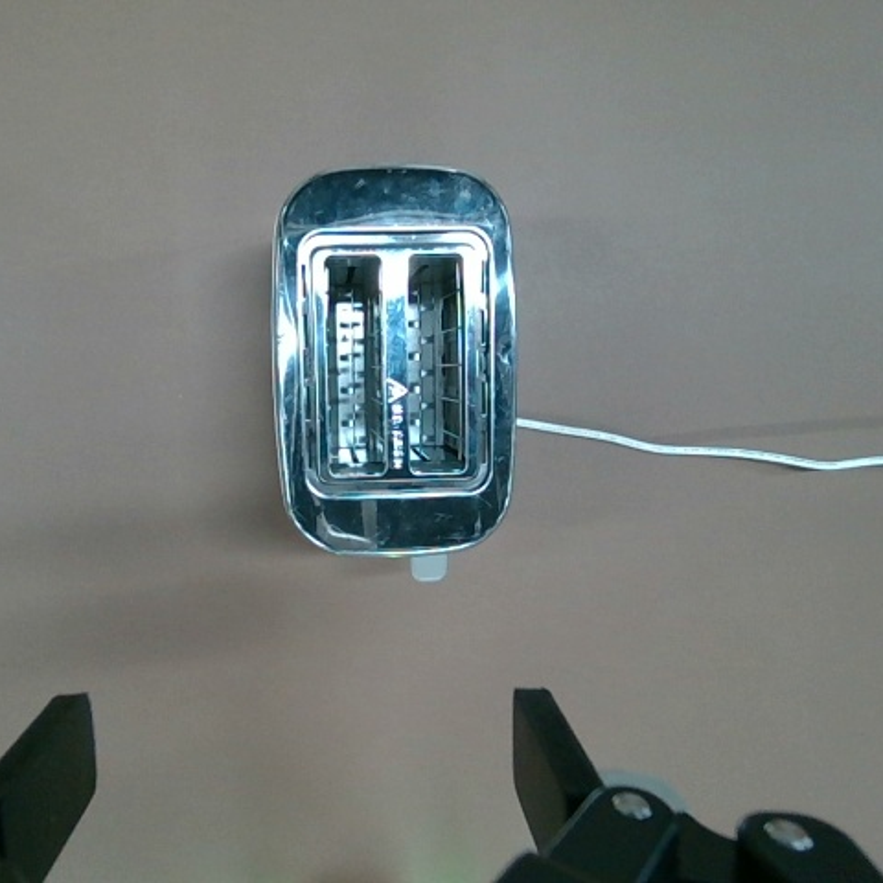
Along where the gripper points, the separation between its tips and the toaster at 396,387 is 30.9 cm.
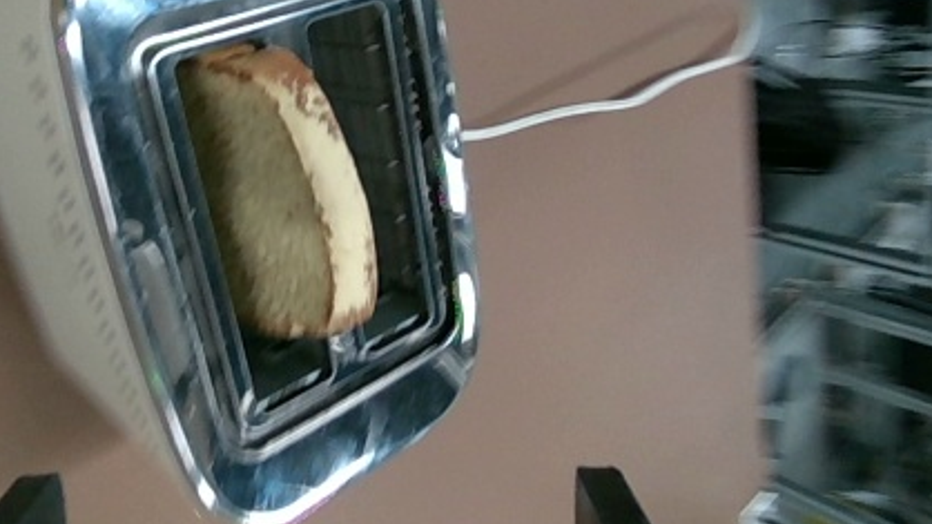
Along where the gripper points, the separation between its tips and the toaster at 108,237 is 11.6 cm.
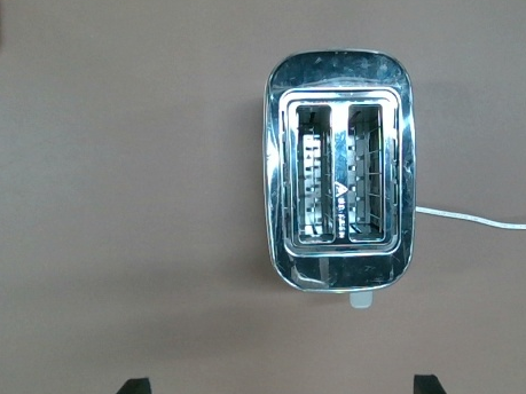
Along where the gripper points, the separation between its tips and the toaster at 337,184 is 30.9 cm.
